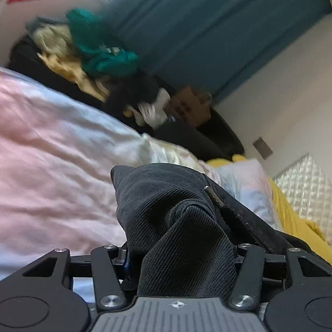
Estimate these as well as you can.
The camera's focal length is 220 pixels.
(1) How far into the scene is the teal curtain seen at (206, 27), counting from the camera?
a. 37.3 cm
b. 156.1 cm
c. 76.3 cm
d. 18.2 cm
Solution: b. 156.1 cm
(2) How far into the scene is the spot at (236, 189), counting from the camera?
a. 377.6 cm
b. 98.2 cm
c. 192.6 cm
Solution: b. 98.2 cm
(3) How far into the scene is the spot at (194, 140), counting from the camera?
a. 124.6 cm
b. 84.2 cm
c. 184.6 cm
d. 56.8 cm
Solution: a. 124.6 cm
